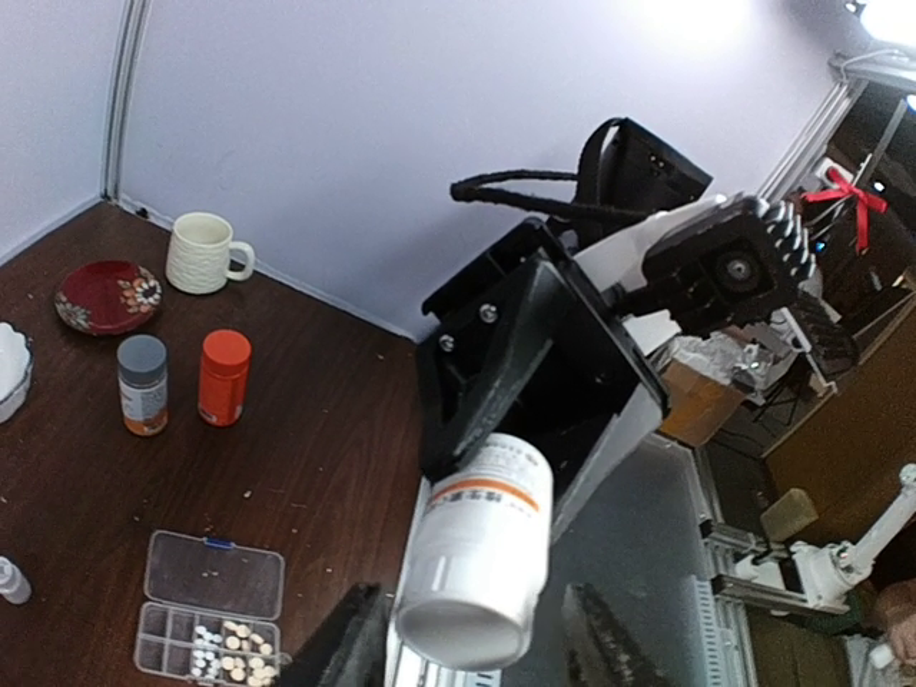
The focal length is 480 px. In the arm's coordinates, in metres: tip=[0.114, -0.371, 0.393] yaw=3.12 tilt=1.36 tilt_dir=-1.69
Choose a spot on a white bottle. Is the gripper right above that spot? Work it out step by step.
White bottle: pixel (480, 550)
Going straight down, the gripper lands at: (476, 607)
Error right in the image ≈ -0.004 m
Error up in the image ≈ 0.009 m
Image right, in the arm's axes = (cos(yaw), sin(yaw)) = (cos(3.12), sin(3.12)) = (-1.000, 0.022)
Image up, in the arm's axes = (-sin(yaw), cos(yaw)) = (-0.022, -1.000)
Move = error right × image right + error up × image up = -0.004 × (-1.000, 0.022) + 0.009 × (-0.022, -1.000) = (0.004, -0.009) m
Goal = tip + move = (0.114, -0.371) + (0.004, -0.009) = (0.118, -0.380) m
Length of the move = √(0.004² + (-0.009)²) = 0.010 m
Lined up (within 0.02 m)? 0.010 < 0.02, so yes
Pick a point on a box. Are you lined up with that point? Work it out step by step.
Box: pixel (216, 577)
Going straight down, the gripper lands at: (476, 607)
Error right in the image ≈ -0.096 m
Error up in the image ≈ 0.130 m
Image right, in the arm's axes = (cos(yaw), sin(yaw)) = (cos(3.12), sin(3.12)) = (-1.000, 0.022)
Image up, in the arm's axes = (-sin(yaw), cos(yaw)) = (-0.022, -1.000)
Move = error right × image right + error up × image up = -0.096 × (-1.000, 0.022) + 0.130 × (-0.022, -1.000) = (0.093, -0.132) m
Goal = tip + move = (0.114, -0.371) + (0.093, -0.132) = (0.207, -0.503) m
Length of the move = √(0.093² + (-0.132)²) = 0.161 m
Lined up (within 0.02 m)? 0.161 ≥ 0.02, so no
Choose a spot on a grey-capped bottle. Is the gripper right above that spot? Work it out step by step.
Grey-capped bottle: pixel (140, 384)
Going straight down, the gripper lands at: (476, 607)
Error right in the image ≈ -0.226 m
Error up in the image ≈ 0.248 m
Image right, in the arm's axes = (cos(yaw), sin(yaw)) = (cos(3.12), sin(3.12)) = (-1.000, 0.022)
Image up, in the arm's axes = (-sin(yaw), cos(yaw)) = (-0.022, -1.000)
Move = error right × image right + error up × image up = -0.226 × (-1.000, 0.022) + 0.248 × (-0.022, -1.000) = (0.221, -0.253) m
Goal = tip + move = (0.114, -0.371) + (0.221, -0.253) = (0.335, -0.624) m
Length of the move = √(0.221² + (-0.253)²) = 0.336 m
Lined up (within 0.02 m)? 0.336 ≥ 0.02, so no
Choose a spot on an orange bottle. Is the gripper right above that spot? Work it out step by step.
Orange bottle: pixel (223, 375)
Going straight down, the gripper lands at: (476, 607)
Error right in the image ≈ -0.155 m
Error up in the image ≈ 0.301 m
Image right, in the arm's axes = (cos(yaw), sin(yaw)) = (cos(3.12), sin(3.12)) = (-1.000, 0.022)
Image up, in the arm's axes = (-sin(yaw), cos(yaw)) = (-0.022, -1.000)
Move = error right × image right + error up × image up = -0.155 × (-1.000, 0.022) + 0.301 × (-0.022, -1.000) = (0.148, -0.304) m
Goal = tip + move = (0.114, -0.371) + (0.148, -0.304) = (0.262, -0.675) m
Length of the move = √(0.148² + (-0.304)²) = 0.338 m
Lined up (within 0.02 m)? 0.338 ≥ 0.02, so no
